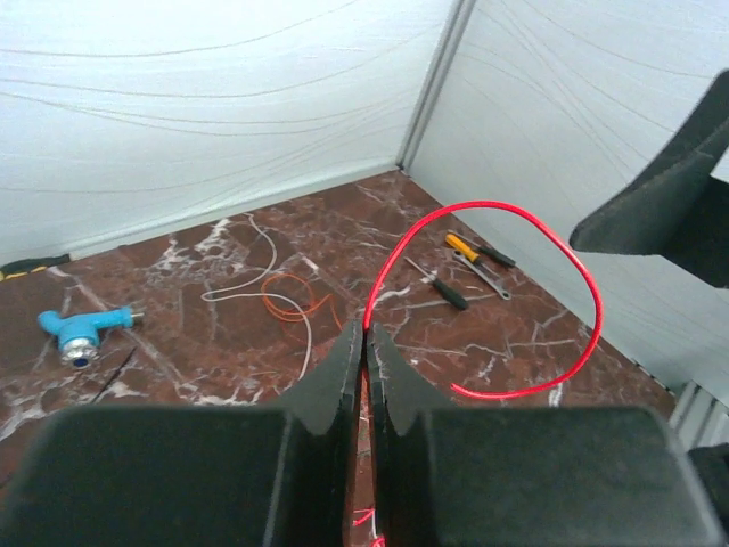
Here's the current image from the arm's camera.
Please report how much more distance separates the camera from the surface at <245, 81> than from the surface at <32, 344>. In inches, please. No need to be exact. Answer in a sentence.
The surface at <245, 81> is 5 inches farther back.
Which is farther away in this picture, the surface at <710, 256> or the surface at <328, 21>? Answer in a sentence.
The farther one is the surface at <328, 21>.
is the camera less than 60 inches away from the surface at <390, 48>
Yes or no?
Yes
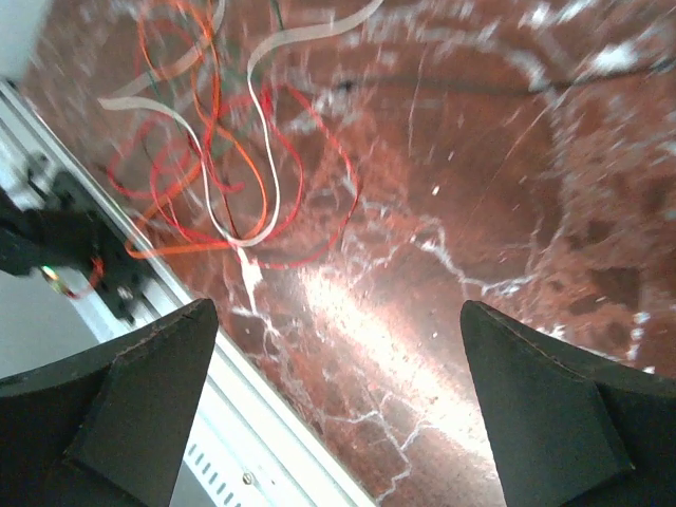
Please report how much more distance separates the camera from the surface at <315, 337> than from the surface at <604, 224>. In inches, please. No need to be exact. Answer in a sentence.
The surface at <315, 337> is 4 inches farther back.
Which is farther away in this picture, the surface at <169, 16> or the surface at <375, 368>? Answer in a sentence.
The farther one is the surface at <169, 16>.
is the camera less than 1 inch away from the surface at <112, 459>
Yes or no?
No
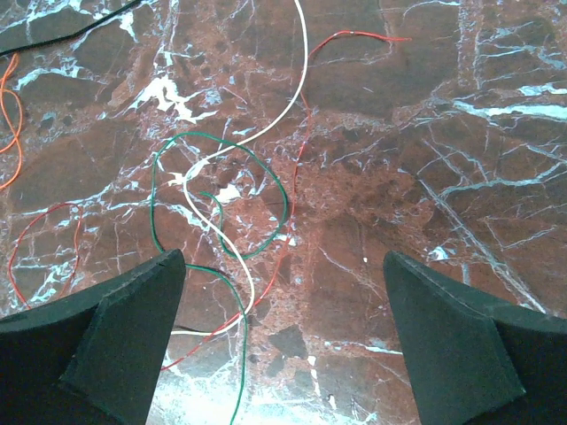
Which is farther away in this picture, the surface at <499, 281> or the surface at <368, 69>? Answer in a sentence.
The farther one is the surface at <368, 69>.
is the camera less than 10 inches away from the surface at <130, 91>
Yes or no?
No
